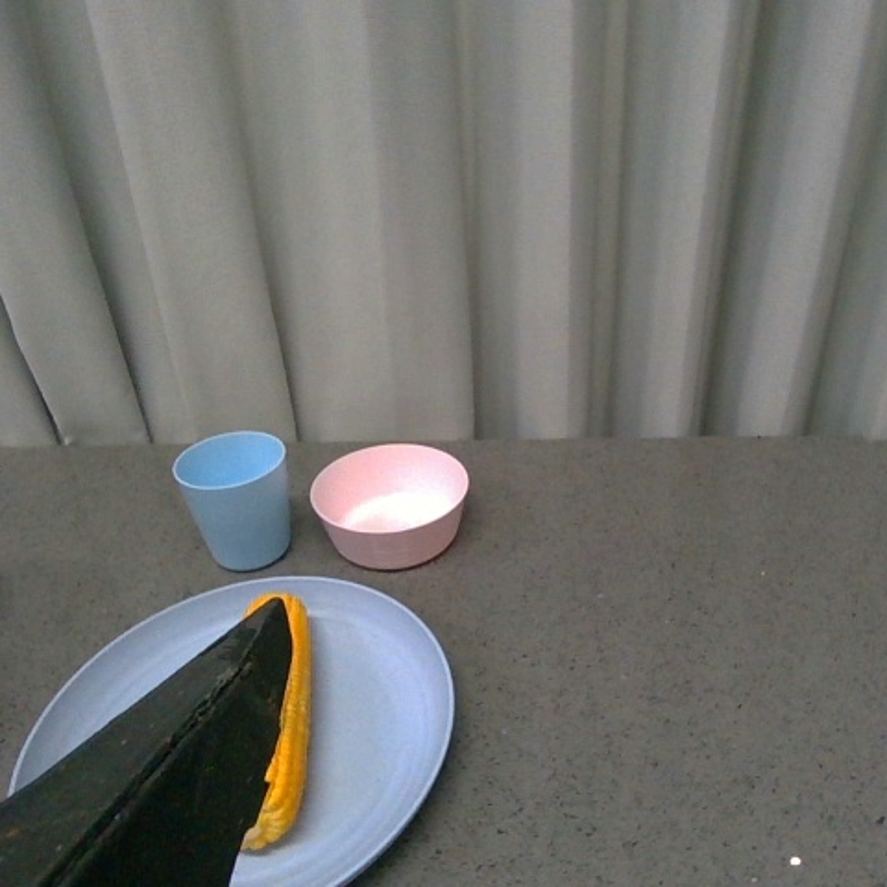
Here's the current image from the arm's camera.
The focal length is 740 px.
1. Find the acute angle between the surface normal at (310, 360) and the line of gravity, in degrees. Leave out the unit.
86
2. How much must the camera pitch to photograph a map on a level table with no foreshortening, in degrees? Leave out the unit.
62
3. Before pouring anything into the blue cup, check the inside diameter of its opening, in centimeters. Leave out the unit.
7.0
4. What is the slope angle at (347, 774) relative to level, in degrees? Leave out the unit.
2
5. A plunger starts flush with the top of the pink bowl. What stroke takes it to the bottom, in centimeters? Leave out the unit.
4.2
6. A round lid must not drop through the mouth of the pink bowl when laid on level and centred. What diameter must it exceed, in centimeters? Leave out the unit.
11.2
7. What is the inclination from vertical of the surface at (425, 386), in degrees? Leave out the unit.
6
